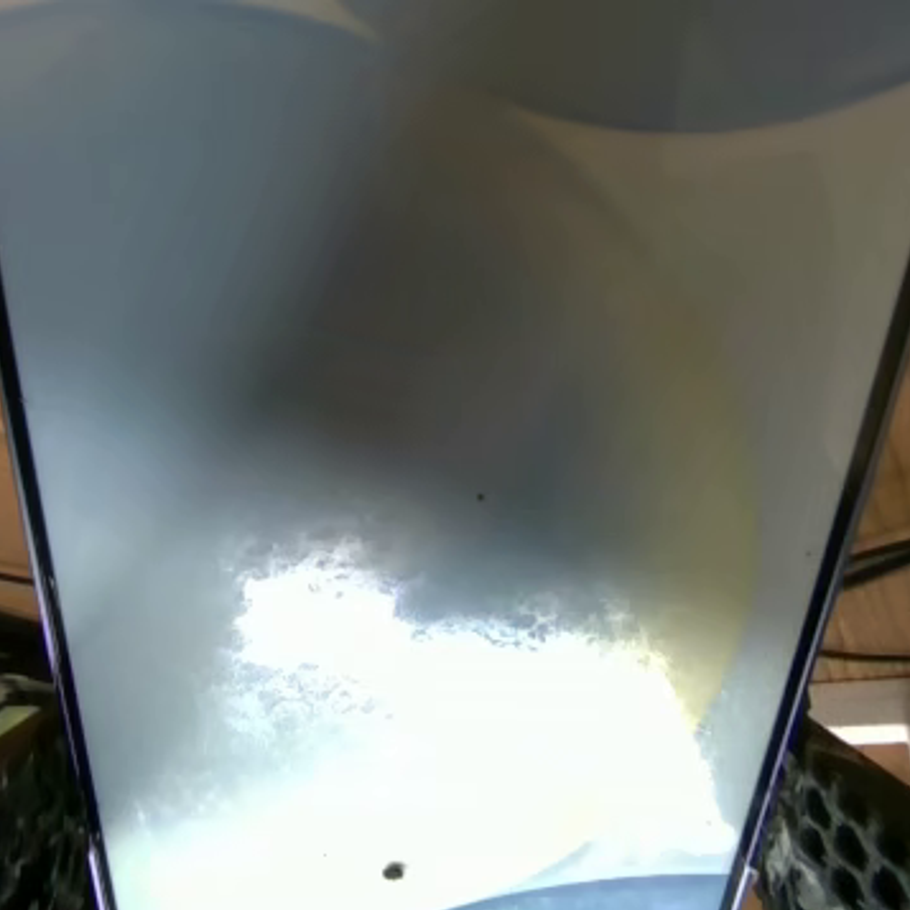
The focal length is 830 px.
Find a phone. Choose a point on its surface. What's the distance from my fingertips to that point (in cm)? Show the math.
Where the fingertips would meet: pixel (430, 753), depth: about 9.5 cm
Phone: pixel (455, 266), depth: about 6.2 cm
Ahead = object depth - fingertip depth = 6.2 - 9.5 = -3.3 cm
Right of the fingertips: about 0.2 cm
Down from the fingertips: about -4.8 cm
Total distance = sqrt(ahead^2 + right^2 + down^2) = sqrt((-3.3)^2 + 0.2^2 + (-4.8)^2) = 5.8 cm
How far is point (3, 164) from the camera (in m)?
0.061
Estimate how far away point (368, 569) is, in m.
0.072
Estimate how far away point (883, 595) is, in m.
0.316
